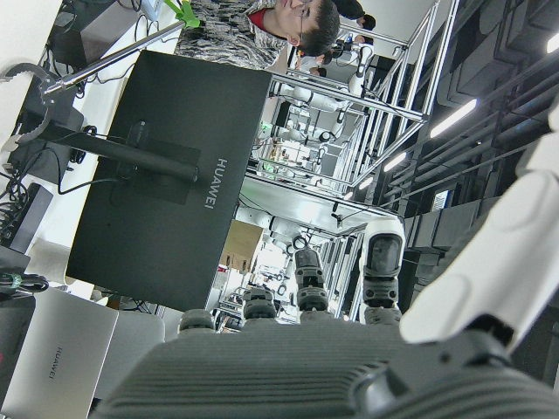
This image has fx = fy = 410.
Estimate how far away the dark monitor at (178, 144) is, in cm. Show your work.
Physical span ≈ 53.3 cm
Endpoints: (132, 296), (204, 61)
Apparent span = √((204 - 132)² + (296 - 61)²) = 246 px
Distance = focal length × physical span / apparent span = 410 × 53.3 / 246 = 88.8 cm
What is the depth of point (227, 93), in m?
0.882
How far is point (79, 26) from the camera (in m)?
0.737
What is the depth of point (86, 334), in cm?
92.4
